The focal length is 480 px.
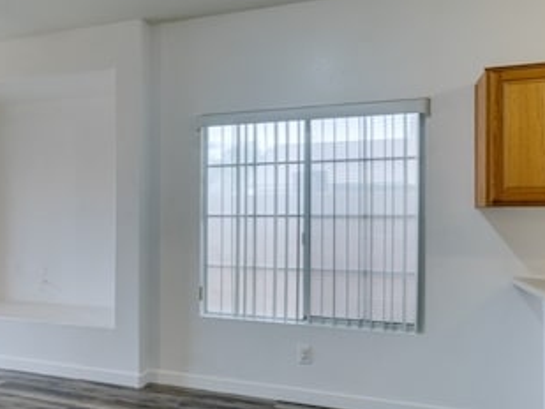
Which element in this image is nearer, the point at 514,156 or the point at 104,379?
the point at 514,156

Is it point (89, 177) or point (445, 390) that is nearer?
point (445, 390)

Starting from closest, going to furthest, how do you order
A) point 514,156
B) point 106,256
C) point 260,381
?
1. point 514,156
2. point 260,381
3. point 106,256

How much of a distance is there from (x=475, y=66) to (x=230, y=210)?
6.43 ft

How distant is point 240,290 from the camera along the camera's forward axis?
3876 mm

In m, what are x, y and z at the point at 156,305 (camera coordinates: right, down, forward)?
(-1.00, 0.86, 3.96)

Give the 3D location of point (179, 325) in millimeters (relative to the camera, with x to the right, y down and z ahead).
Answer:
(-795, 1004, 3932)

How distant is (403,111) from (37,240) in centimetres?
374

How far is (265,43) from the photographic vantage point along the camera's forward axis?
3.86 meters

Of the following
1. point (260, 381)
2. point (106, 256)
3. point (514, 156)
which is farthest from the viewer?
point (106, 256)

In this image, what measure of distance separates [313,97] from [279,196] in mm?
783

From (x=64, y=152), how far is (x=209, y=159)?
183 centimetres

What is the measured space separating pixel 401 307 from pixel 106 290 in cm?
274

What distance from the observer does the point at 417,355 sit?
3.61 m

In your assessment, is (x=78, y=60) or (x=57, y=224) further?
(x=57, y=224)

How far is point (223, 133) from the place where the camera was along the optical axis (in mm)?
3938

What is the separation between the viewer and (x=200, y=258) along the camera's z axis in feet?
12.9

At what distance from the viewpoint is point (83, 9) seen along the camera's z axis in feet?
11.8

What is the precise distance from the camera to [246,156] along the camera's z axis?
389 centimetres

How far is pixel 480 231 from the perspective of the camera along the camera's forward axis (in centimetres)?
356

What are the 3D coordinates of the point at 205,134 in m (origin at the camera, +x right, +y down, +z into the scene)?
(-0.58, -0.57, 3.96)

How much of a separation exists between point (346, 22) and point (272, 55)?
573mm

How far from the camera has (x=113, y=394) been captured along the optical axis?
3.64 metres
